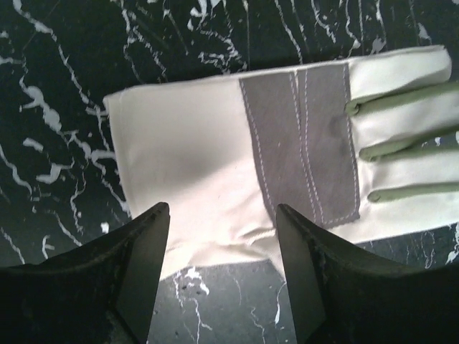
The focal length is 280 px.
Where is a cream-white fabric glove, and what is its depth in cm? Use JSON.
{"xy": [228, 147], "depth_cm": 19.2}
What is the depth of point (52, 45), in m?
0.16
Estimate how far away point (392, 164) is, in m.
0.20
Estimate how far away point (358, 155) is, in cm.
20.5
